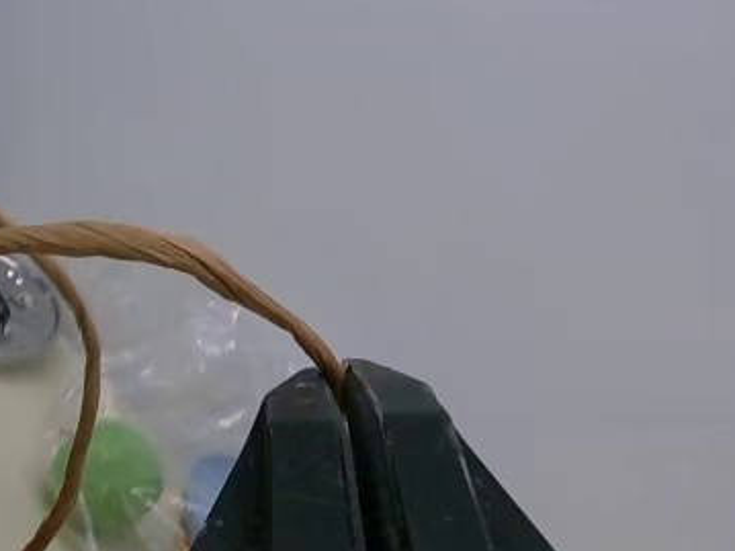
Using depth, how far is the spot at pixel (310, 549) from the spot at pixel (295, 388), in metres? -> Estimated: 0.028 meters.
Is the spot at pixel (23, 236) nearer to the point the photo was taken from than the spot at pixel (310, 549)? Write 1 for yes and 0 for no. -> 0
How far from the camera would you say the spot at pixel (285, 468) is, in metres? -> Close to 0.070 meters.
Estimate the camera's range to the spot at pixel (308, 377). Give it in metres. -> The spot at pixel (308, 377) sits about 0.095 meters away.
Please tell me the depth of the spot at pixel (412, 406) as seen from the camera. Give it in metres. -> Approximately 0.082 meters.
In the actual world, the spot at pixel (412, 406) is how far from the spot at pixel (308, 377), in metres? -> Straight line: 0.017 meters.
